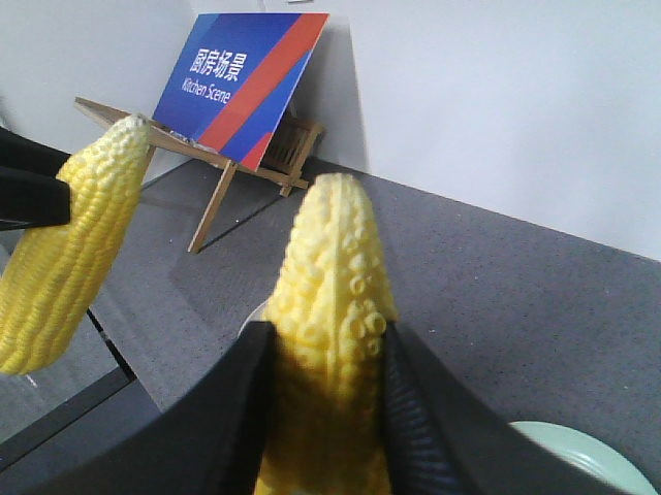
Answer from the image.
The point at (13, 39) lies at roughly 109 centimeters from the camera.
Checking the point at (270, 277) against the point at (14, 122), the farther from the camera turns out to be the point at (14, 122).
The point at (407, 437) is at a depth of 9 centimeters.
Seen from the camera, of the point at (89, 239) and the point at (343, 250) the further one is the point at (89, 239).
